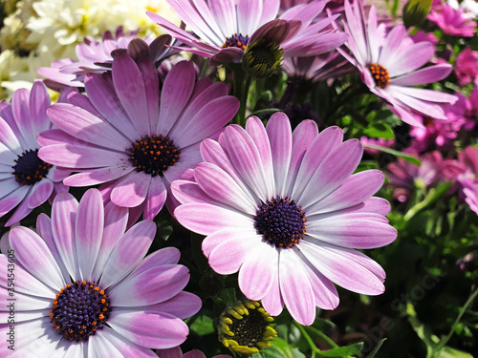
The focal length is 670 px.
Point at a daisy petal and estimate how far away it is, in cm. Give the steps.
Location: (149, 327)
Opposite edges: (108, 320), (186, 335)
Size in pixels = √((186 - 108)² + (335 - 320)²) = 79 px
True size ≈ 2.0 cm
Depth = focal length × true size / size in pixels = 670 × 2.0 / 79 = 17.0 cm
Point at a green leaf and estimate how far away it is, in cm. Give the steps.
Location: (395, 154)
Opposite edges: (365, 144), (421, 163)
Size in pixels = √((421 - 365)² + (163 - 144)²) = 59 px
True size ≈ 2.2 cm
Depth = focal length × true size / size in pixels = 670 × 2.2 / 59 = 25.0 cm
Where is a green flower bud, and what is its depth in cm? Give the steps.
Location: (262, 58)
Opposite edges: (244, 70), (280, 48)
Size in pixels = √((280 - 244)² + (70 - 48)²) = 42 px
True size ≈ 1.2 cm
Depth = focal length × true size / size in pixels = 670 × 1.2 / 42 = 19.1 cm
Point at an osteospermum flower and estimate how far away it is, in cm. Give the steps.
Location: (287, 214)
Opposite edges: (201, 153), (382, 283)
Size in pixels = √((382 - 201)² + (283 - 153)²) = 223 px
True size ≈ 6.2 cm
Depth = focal length × true size / size in pixels = 670 × 6.2 / 223 = 18.6 cm
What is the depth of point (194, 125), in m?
0.199
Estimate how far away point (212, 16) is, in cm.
21.8
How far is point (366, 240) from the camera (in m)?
0.182
